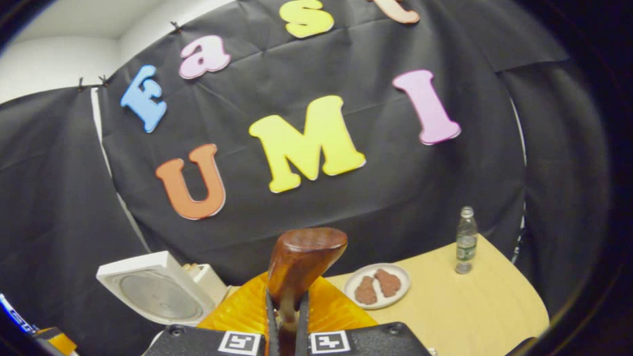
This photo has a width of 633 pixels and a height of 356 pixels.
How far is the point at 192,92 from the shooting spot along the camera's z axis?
2.476ft

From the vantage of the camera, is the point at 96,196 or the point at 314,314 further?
the point at 96,196

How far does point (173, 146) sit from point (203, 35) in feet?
2.099

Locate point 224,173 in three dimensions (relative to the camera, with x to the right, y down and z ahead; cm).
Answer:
(-35.1, -2.0, 79.4)

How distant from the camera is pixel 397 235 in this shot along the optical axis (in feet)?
2.541

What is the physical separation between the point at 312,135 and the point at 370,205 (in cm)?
35.1

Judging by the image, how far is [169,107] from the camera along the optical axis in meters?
0.755

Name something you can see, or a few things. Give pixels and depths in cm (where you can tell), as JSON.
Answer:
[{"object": "table", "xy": [479, 326]}, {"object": "clear bottle", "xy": [466, 239]}, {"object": "cooker lid", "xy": [152, 291], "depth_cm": 30.0}]

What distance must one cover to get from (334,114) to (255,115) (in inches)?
11.56

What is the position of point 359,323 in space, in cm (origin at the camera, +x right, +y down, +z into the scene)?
(2.3, 7.3, 7.6)

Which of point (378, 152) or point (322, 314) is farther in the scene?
point (378, 152)

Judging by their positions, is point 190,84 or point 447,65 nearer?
point 447,65

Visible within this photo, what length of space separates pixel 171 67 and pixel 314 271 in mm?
1114

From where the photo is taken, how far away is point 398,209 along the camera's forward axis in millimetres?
764

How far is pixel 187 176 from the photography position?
2.588 feet

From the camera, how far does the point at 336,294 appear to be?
104 millimetres

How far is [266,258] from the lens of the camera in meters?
0.817

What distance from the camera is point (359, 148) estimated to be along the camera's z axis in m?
0.761
